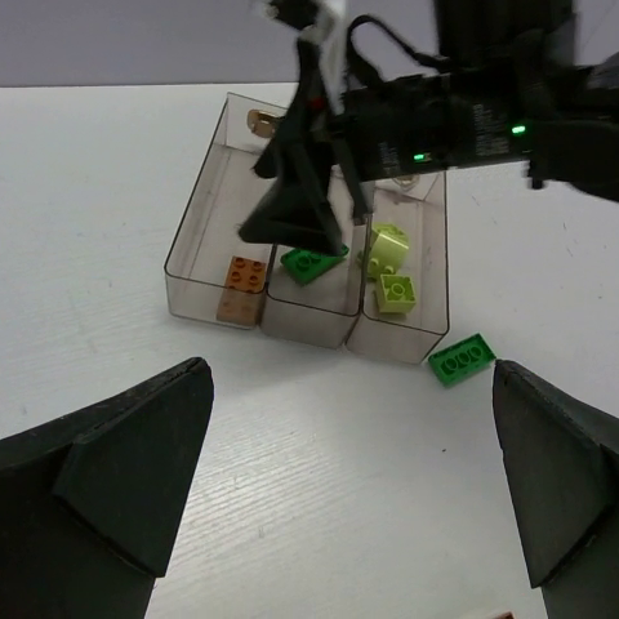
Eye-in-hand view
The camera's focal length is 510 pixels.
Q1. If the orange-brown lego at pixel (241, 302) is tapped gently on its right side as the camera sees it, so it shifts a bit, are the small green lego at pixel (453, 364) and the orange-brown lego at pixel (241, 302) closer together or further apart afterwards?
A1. Further apart

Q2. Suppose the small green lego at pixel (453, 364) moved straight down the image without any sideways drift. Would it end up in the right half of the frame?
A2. Yes

